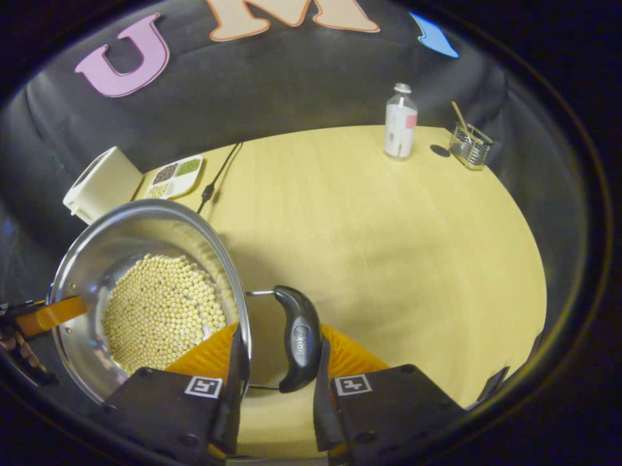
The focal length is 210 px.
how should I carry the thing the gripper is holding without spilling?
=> keep it level, move slowly
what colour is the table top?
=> pale yellow
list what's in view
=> A metal pot of round beige beans, a clear bottle with a pink and white label, a wire basket with a stick in it, a divided tray of beans, a white box-like appliance, a black cable and coloured letters on a dark backdrop.
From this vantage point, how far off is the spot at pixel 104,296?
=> 160 mm
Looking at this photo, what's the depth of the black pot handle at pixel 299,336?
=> 104 mm
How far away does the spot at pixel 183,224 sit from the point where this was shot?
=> 157 mm
